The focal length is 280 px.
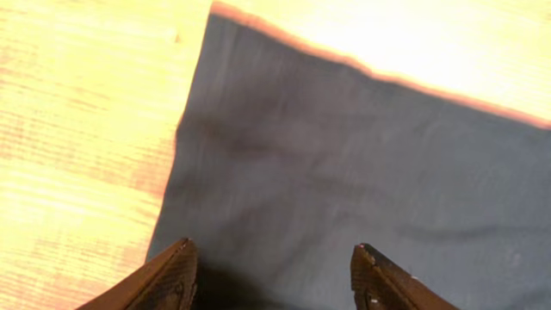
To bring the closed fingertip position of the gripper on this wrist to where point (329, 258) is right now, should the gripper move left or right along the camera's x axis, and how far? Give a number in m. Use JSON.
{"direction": "right", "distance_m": 0.040}

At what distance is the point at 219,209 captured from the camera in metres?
0.20

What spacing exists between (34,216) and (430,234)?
290mm

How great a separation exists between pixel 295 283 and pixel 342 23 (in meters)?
0.20

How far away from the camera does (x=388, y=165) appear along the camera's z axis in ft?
0.69

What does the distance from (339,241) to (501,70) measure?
0.596ft

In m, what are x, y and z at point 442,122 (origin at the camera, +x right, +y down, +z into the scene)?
(0.127, -0.025, 0.211)

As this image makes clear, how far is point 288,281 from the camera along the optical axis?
0.675 feet

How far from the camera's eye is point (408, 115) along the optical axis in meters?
0.21

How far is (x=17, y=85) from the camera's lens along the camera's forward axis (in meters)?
0.20

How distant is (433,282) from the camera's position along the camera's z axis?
211 millimetres

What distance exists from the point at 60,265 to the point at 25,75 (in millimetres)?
138

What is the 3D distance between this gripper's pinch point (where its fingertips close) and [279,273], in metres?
0.12

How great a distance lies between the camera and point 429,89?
211mm

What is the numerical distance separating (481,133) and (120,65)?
0.28 m

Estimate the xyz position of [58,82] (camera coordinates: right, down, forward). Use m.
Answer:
(-0.156, -0.052, 0.198)

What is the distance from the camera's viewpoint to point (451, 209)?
8.33 inches

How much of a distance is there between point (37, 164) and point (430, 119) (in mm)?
289

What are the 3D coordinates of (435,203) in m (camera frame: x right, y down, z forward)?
(0.121, 0.037, 0.211)

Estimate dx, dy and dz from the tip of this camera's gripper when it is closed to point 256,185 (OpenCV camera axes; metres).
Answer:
(-0.013, -0.012, 0.110)

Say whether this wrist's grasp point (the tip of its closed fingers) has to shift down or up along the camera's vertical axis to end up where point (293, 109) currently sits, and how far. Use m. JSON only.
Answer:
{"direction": "up", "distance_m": 0.067}

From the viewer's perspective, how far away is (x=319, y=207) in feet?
0.68
